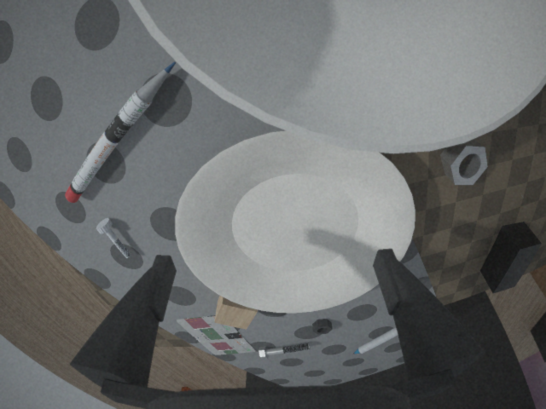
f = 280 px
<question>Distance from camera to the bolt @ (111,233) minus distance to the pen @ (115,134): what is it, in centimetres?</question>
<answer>4.6 centimeters</answer>
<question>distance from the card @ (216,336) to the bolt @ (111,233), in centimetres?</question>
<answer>15.9 centimeters</answer>
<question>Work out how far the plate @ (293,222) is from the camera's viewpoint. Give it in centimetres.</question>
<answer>17.0 centimeters</answer>
